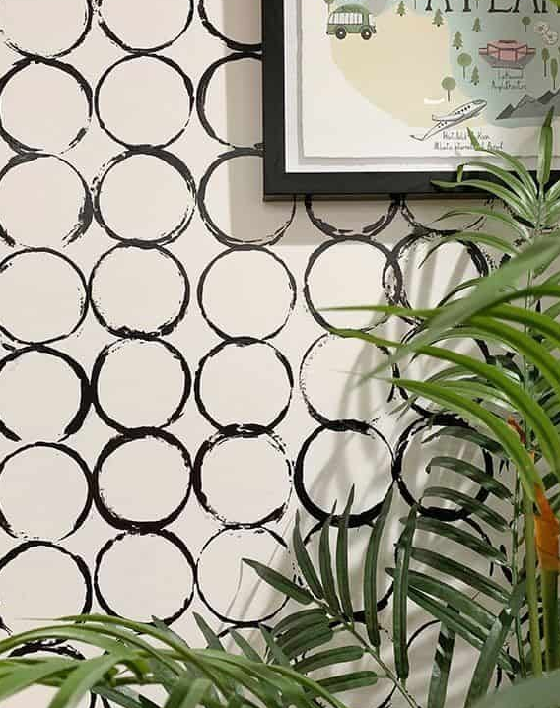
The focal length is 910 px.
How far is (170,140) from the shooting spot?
1.05 meters

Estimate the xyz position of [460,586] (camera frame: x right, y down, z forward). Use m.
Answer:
(0.21, 0.27, 1.07)

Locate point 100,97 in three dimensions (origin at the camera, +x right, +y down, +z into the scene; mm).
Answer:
(-205, -292, 1042)

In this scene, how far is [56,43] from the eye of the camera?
3.41 feet

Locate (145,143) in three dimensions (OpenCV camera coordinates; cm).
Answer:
(-15, -24, 105)

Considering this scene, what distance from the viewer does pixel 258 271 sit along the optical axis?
105cm

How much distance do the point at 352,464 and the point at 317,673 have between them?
0.24 metres

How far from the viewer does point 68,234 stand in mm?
1042

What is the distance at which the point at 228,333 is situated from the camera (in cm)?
105

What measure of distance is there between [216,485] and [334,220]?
0.34 m

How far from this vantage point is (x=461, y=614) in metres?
0.92

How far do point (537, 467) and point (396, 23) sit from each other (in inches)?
21.1

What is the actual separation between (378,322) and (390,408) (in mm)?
101

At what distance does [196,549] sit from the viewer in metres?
1.05

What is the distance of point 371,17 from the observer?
41.1 inches

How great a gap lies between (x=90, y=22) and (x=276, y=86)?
226 mm

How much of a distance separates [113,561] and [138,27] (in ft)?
2.00

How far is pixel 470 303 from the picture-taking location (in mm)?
358
